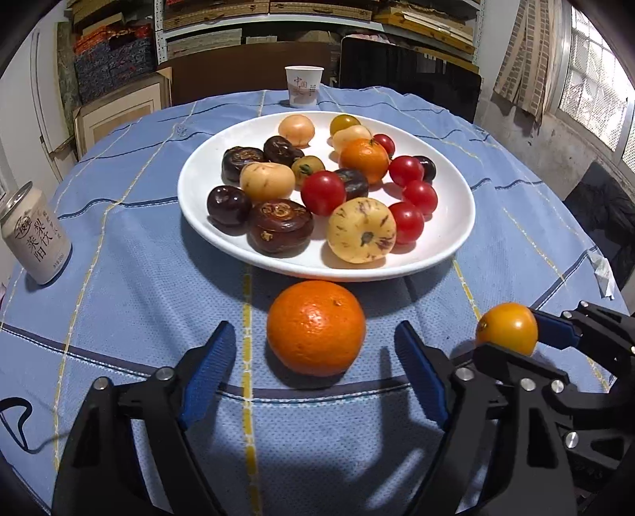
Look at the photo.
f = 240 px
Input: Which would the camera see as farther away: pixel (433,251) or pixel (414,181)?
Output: pixel (414,181)
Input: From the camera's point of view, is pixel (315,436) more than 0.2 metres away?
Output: no
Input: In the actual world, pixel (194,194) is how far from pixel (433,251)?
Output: approx. 0.173 metres
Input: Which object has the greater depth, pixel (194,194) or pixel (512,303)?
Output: pixel (194,194)
